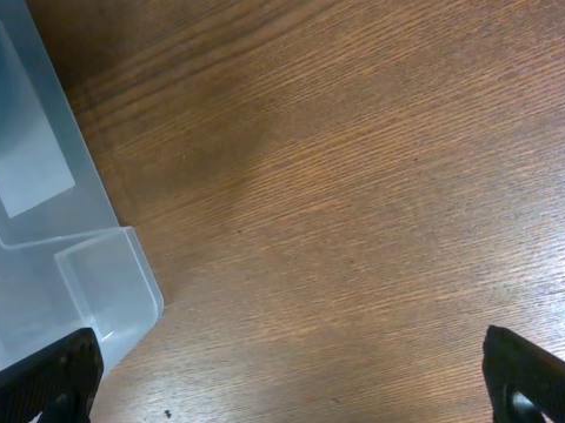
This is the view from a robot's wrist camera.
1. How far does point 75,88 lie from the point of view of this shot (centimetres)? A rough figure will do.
I'd say 27cm.
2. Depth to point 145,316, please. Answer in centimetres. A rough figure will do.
I'd say 28cm.
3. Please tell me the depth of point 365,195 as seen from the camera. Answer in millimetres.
That's 229mm.
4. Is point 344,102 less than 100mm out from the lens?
No
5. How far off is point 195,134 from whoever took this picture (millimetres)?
It's about 250mm away.
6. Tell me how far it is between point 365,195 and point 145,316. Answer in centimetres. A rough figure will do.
Estimated: 18cm.
